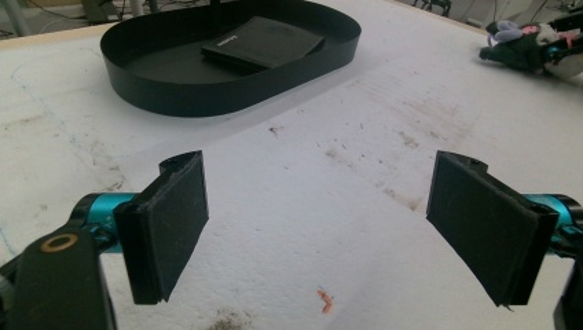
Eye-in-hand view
Quick one: the surface at <14, 139> nearer the lens than the tiny orange scrap at <327, 303>? Yes or no?
no

Range to the surface at <289, 128>?
That's 25.4 cm.

How far away from the viewer does the surface at <183, 103> sit?
I'd say 23.4 cm.

